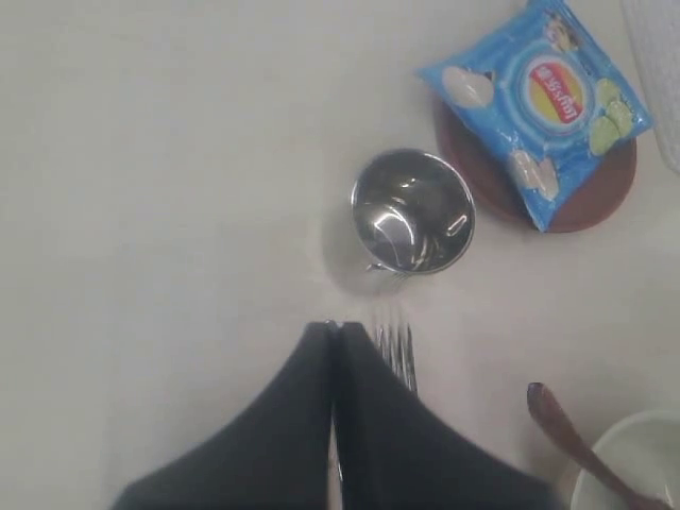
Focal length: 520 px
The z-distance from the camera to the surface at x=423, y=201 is 305 mm.
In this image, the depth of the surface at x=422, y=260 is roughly 320 mm.
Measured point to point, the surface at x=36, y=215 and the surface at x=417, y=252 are 227 mm apart.
